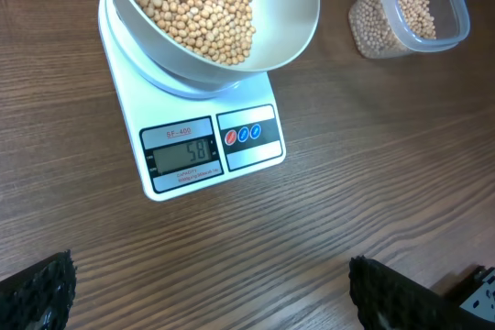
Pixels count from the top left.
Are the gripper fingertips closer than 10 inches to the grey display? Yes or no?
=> yes
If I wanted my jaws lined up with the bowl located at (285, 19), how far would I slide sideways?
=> right by 2.3 inches
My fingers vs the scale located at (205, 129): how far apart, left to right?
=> left by 0.5 inches
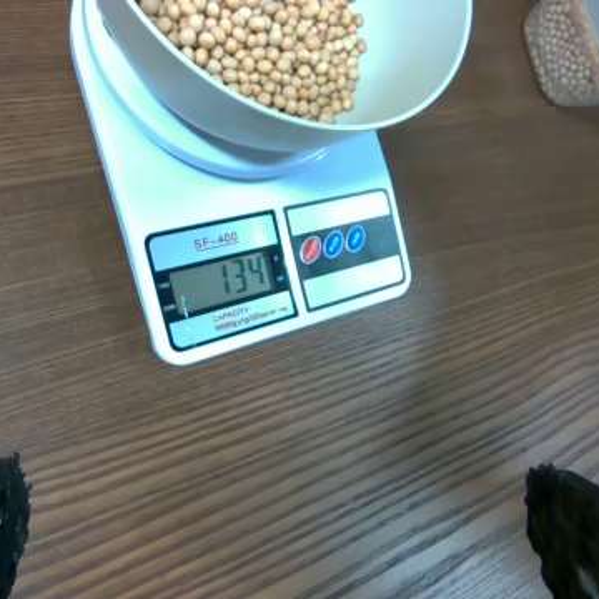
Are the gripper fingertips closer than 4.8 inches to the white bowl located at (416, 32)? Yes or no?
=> no
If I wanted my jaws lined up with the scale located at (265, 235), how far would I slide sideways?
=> left by 0.5 inches
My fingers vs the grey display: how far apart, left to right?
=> left by 1.2 inches
